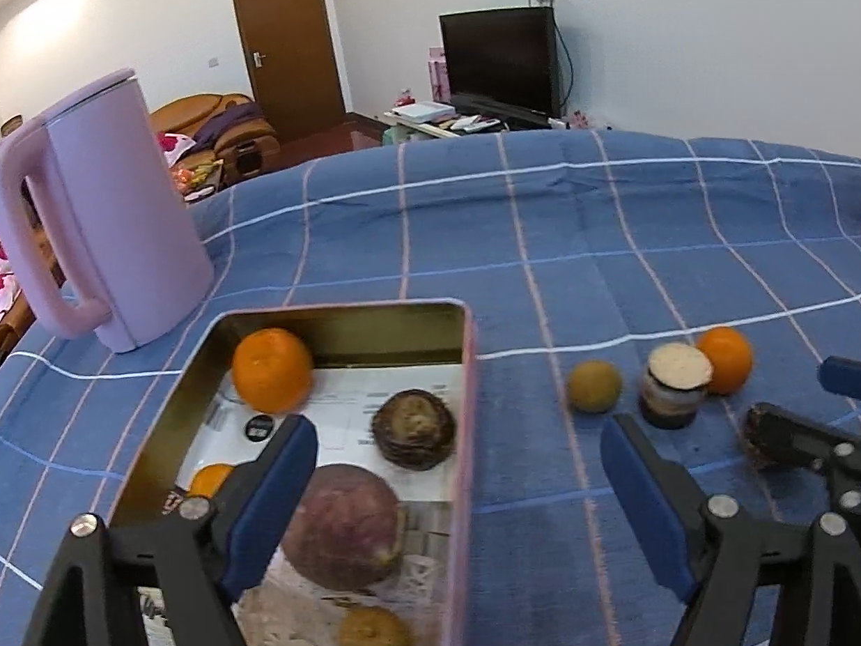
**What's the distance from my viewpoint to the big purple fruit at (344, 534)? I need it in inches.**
Approx. 4.8 inches

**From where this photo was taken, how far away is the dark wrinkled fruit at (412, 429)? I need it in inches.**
Approx. 7.0 inches

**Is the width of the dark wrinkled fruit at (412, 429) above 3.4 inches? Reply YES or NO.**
NO

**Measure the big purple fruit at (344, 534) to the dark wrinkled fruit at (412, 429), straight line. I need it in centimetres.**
Approx. 6.1 centimetres

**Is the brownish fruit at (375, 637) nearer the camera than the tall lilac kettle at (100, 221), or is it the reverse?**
The brownish fruit

